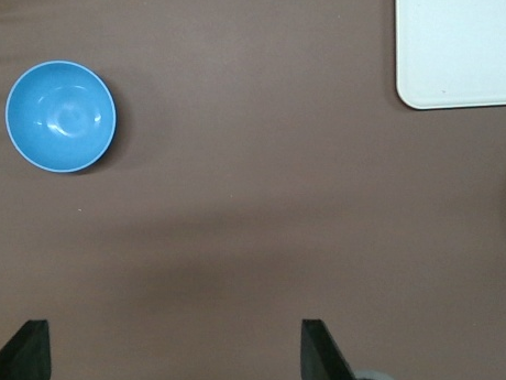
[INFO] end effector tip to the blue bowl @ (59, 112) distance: 44.3 centimetres
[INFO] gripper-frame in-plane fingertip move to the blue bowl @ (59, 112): left 17.6 centimetres / up 9.9 centimetres
